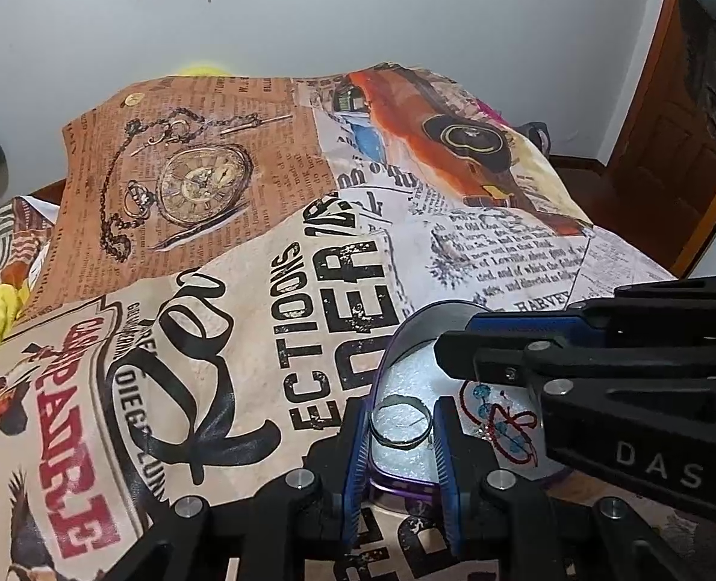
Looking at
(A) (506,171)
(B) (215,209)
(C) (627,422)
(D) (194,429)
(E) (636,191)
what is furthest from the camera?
(E) (636,191)

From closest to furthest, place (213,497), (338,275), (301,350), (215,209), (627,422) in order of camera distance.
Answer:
(627,422)
(213,497)
(301,350)
(338,275)
(215,209)

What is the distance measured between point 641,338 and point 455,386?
0.080 metres

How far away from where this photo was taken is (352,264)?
0.717 feet

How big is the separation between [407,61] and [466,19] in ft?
0.976

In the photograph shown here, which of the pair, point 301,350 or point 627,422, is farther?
point 301,350

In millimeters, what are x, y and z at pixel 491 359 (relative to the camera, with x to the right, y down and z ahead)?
(42, 22, 111)

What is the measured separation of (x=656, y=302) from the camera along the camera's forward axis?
9.8cm

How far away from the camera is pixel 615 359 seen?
7.5cm

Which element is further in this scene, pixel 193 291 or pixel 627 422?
pixel 193 291

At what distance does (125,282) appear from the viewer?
0.340m

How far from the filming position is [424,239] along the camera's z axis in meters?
0.244

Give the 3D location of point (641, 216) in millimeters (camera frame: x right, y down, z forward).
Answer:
(1487, -434, 1527)

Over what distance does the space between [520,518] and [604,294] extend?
222mm

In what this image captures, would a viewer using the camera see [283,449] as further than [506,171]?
No

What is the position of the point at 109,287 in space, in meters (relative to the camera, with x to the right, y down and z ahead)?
(-0.270, -0.008, 0.334)

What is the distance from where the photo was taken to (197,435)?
0.146m

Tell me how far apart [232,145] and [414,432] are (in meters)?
0.437

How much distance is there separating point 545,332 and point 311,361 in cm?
11.4

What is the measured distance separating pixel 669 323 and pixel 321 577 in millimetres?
151

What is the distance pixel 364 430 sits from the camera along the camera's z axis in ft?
0.340

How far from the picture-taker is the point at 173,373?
0.191 metres

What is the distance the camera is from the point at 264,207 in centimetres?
38.2
